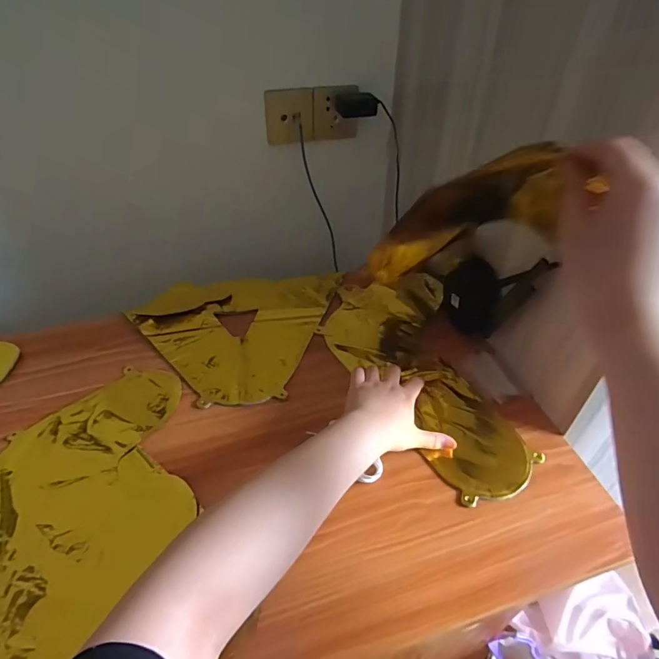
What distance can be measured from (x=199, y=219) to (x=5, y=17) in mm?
520

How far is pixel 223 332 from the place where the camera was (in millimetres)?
667

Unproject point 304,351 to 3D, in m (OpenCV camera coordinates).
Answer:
(-0.038, 0.033, 0.656)

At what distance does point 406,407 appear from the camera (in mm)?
513

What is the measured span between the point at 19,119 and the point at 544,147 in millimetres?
913

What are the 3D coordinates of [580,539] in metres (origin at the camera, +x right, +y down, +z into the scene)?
(0.255, 0.214, 0.439)

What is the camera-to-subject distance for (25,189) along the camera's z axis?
0.844 m

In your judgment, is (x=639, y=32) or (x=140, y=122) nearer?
(x=639, y=32)

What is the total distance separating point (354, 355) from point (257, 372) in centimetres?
14.6

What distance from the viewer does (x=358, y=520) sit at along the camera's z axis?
0.466 metres

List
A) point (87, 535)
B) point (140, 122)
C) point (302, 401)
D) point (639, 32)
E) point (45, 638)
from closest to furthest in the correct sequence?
1. point (639, 32)
2. point (45, 638)
3. point (87, 535)
4. point (302, 401)
5. point (140, 122)

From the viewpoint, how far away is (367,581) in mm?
424

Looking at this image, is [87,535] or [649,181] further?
[87,535]

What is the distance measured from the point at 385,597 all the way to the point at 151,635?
9.14 inches

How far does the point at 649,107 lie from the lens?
362mm

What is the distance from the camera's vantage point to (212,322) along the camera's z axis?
2.293ft

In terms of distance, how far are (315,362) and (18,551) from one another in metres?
0.399

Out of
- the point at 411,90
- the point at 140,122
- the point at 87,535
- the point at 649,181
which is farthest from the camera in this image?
the point at 140,122

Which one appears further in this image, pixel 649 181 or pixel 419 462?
pixel 419 462

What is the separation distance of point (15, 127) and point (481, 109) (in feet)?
2.686

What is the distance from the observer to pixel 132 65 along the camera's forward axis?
36.60 inches

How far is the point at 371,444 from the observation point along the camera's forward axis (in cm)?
43.7

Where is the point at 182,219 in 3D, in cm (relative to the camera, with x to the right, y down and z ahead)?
(-37.4, -28.2, 110.5)
